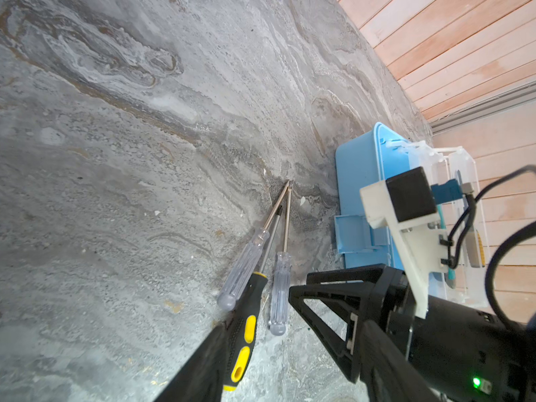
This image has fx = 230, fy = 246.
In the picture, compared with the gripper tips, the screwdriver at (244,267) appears higher.
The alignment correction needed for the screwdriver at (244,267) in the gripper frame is 1.8 inches left and 2.0 inches down.
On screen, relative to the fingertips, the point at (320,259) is higher.
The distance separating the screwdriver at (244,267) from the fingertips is 4.9 inches.
